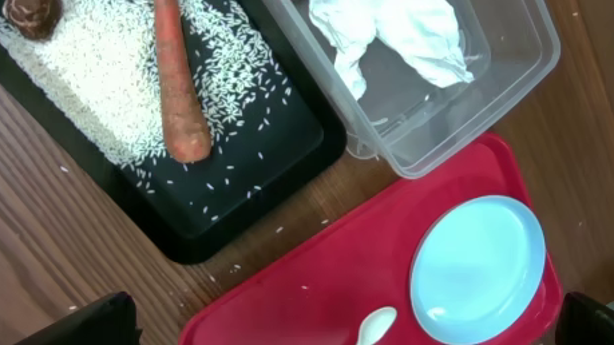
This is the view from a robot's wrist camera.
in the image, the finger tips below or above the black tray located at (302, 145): below
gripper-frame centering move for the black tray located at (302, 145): 0.05m left, then 0.10m down
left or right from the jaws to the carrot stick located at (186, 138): left
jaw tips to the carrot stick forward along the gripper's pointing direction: 0.24m
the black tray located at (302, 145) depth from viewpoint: 0.42m
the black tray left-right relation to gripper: left
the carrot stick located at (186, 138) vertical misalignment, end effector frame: 0.06m down
